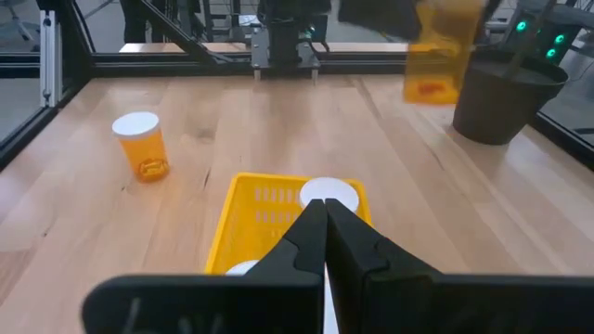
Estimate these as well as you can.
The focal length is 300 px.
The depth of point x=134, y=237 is 274 mm.
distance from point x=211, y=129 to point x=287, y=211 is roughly 203 mm
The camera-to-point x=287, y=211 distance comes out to 273 mm.
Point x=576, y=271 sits 268 mm from the camera.
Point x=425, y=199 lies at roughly 332 mm from the camera.
